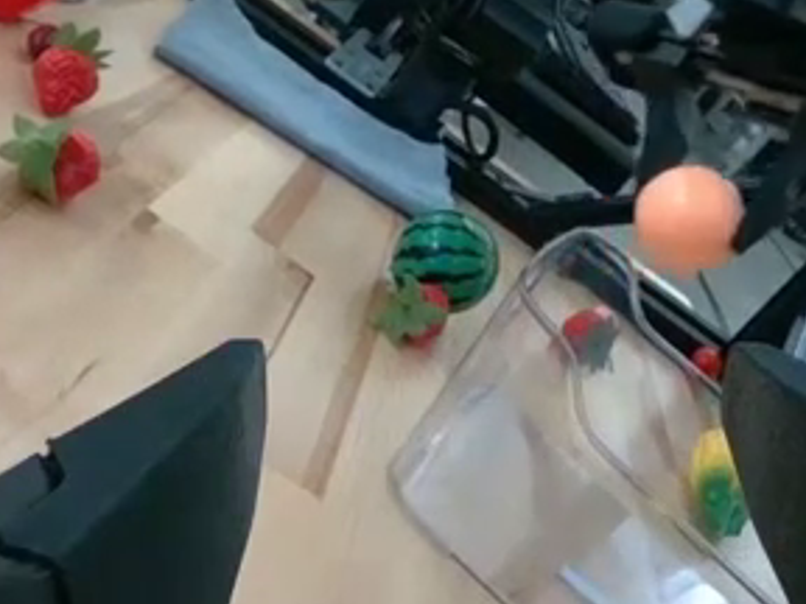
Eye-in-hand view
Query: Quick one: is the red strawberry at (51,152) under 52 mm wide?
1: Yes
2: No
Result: 1
